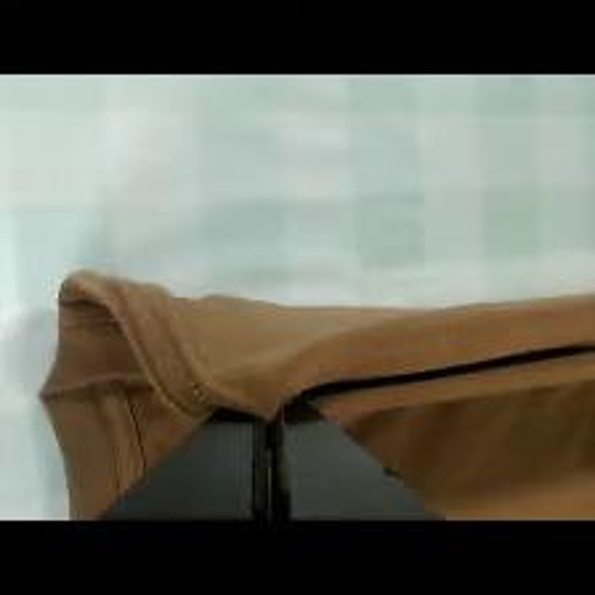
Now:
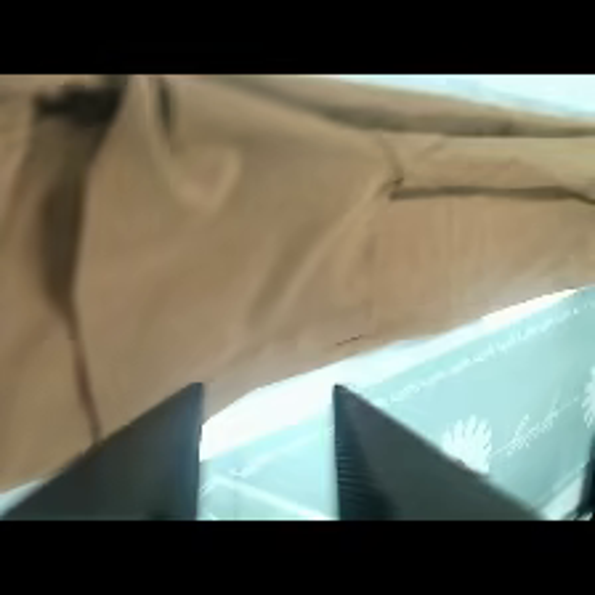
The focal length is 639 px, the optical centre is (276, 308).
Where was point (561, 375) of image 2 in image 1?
out of view
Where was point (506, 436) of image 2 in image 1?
out of view
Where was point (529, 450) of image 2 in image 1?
out of view
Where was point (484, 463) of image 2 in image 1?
out of view
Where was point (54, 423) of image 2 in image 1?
out of view
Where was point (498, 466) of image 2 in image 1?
out of view
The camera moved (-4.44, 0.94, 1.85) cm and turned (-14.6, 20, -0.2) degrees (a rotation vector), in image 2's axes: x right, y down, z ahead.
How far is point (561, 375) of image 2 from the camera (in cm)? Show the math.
In image 1: out of view, so can't triangulate
Depth ≈ 64.5 cm
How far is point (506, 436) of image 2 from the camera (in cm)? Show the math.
In image 1: out of view, so can't triangulate
Depth ≈ 59.4 cm
